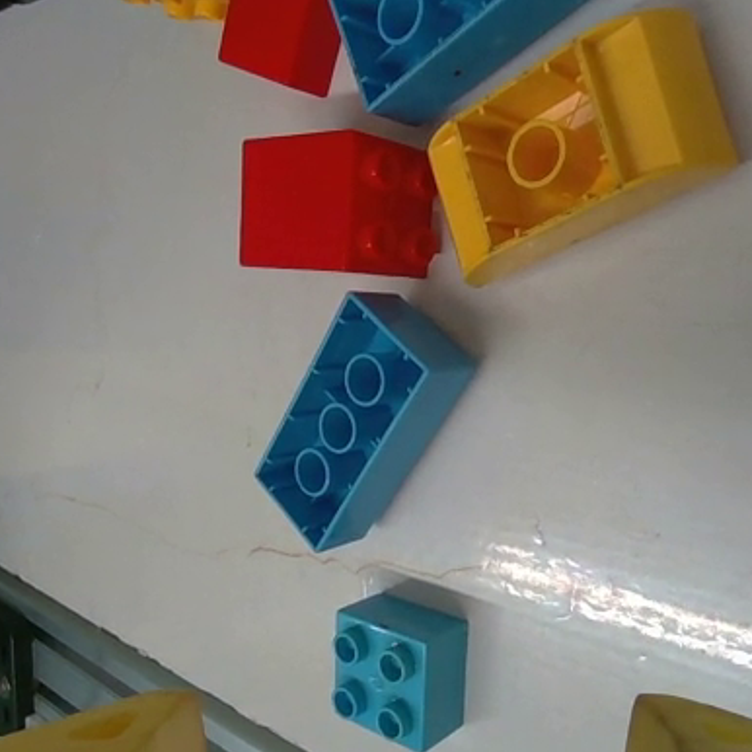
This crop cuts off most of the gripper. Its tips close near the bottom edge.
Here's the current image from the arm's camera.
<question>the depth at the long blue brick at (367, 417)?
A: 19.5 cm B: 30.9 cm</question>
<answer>A</answer>
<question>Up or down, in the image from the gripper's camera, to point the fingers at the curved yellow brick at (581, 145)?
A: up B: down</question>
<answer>A</answer>
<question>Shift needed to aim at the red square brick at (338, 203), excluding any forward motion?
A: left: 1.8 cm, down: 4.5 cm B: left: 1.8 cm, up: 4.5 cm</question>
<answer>B</answer>
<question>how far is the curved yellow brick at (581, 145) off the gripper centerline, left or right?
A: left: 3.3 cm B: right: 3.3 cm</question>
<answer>B</answer>
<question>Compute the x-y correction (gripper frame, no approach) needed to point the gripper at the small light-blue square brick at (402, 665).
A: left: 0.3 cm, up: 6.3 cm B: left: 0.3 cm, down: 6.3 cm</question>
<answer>B</answer>
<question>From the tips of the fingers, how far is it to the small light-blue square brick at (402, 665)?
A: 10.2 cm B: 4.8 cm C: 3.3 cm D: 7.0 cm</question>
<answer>A</answer>
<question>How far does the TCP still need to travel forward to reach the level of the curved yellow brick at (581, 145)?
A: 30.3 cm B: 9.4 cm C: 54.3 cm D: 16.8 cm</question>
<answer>B</answer>
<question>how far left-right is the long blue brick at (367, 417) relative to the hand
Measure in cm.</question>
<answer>left: 1.2 cm</answer>
